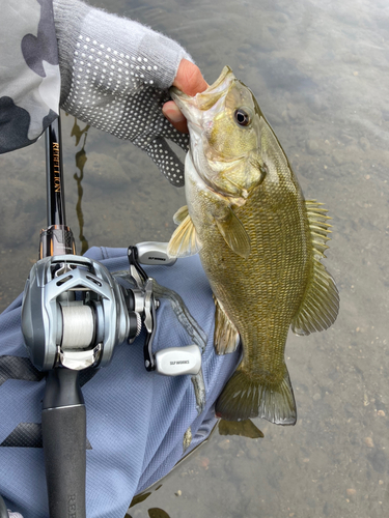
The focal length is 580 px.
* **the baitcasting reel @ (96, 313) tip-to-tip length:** 11 centimetres
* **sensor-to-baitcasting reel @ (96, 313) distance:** 35 centimetres
